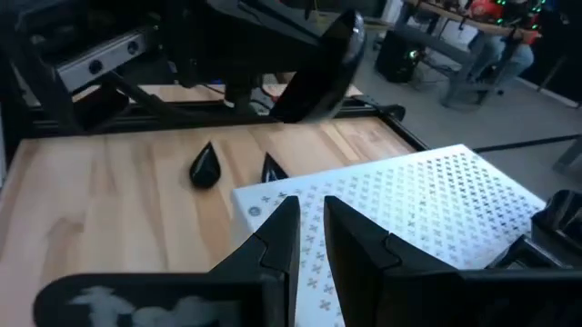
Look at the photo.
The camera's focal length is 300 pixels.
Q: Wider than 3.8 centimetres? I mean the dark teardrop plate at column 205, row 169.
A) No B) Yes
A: B) Yes
